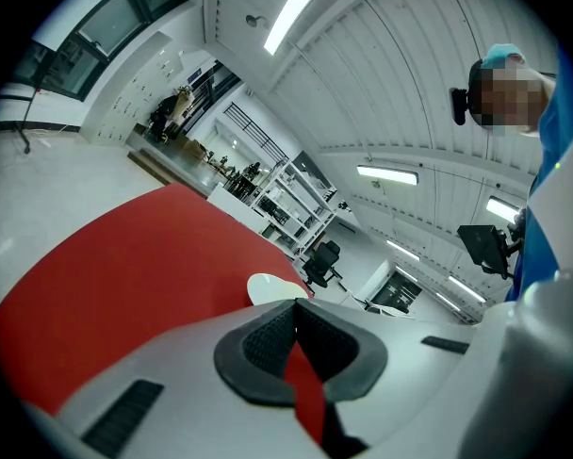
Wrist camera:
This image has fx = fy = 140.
### depth check: the spot at (x=206, y=299) vs the spot at (x=317, y=224), which is farther
a. the spot at (x=206, y=299) b. the spot at (x=317, y=224)
b

### Would the spot at (x=357, y=273) be farther from the viewpoint than the spot at (x=320, y=275)?
a. No b. Yes
b

### At what distance from the camera does the spot at (x=349, y=181) appear?
a. 27.40 m b. 14.26 m c. 7.42 m d. 3.86 m
d

### depth of the spot at (x=177, y=139)
a. 4.32 m b. 2.03 m c. 9.22 m
a

### Give me the range from the camera to the spot at (x=277, y=261).
a. 0.55 m b. 1.53 m c. 0.92 m d. 0.33 m
a

